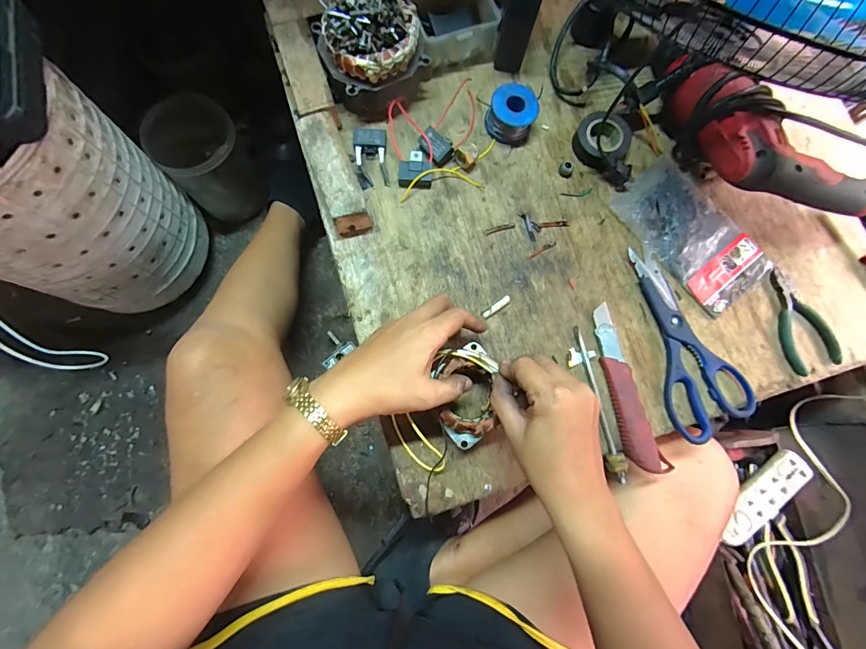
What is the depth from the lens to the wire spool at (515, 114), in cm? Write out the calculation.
Edge pixels: (523, 84), (503, 144)
Physical size across the line of sight ~ 7.2 cm
Size in the image = sqrt((523 - 503)**2 + (144 - 84)**2) = 63 px
Focal length ~ 390 px
Depth = focal length * physical size / size in the image = 390 * 7.2 / 63 = 44.6 cm
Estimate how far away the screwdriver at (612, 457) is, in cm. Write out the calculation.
Edge pixels: (573, 332), (625, 482)
Physical size across the line of sight ~ 16.0 cm
Size in the image = sqrt((625 - 573)**2 + (482 - 332)**2) = 159 px
Depth = focal length * physical size / size in the image = 390 * 16.0 / 159 = 39.2 cm
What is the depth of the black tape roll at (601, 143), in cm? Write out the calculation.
Edge pixels: (572, 139), (631, 139)
Physical size across the line of sight ~ 6.8 cm
Size in the image = 631 - 572 = 59 px
Depth = focal length * physical size / size in the image = 390 * 6.8 / 59 = 44.9 cm
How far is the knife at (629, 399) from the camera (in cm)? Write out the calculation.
Edge pixels: (592, 312), (658, 474)
Physical size across the line of sight ~ 17.6 cm
Size in the image = sqrt((658 - 592)**2 + (474 - 312)**2) = 175 px
Depth = focal length * physical size / size in the image = 390 * 17.6 / 175 = 39.2 cm
